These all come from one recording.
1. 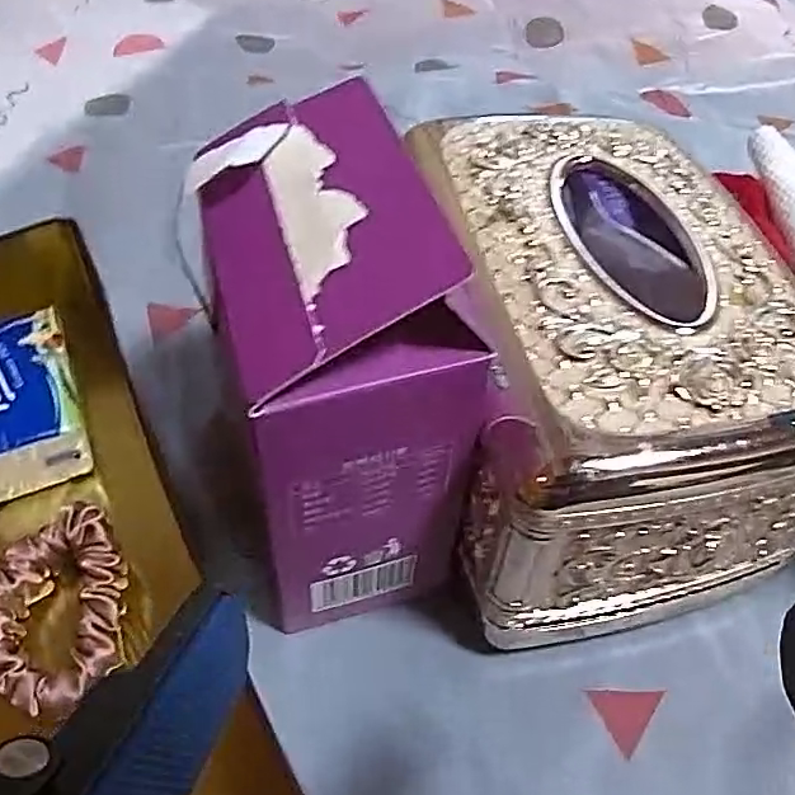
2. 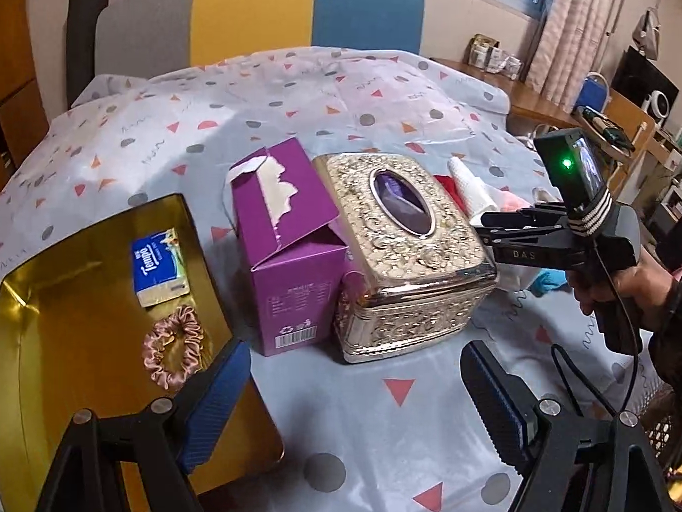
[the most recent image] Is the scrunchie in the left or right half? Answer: left
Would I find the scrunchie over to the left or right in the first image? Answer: left
